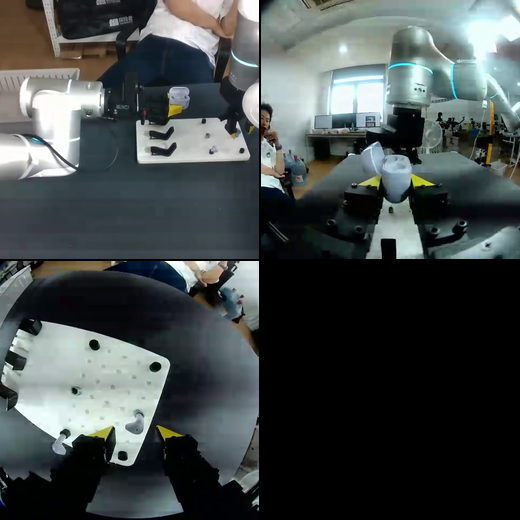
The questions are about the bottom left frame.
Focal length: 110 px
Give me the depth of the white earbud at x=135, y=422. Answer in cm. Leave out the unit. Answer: 10.9
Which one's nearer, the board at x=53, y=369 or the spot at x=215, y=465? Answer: board at x=53, y=369
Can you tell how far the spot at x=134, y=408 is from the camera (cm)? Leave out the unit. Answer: 13.8
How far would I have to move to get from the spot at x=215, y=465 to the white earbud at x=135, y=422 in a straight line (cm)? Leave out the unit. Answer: 23.2
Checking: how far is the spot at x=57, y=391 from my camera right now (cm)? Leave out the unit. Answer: 13.1
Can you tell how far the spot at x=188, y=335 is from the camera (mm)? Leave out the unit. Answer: 153
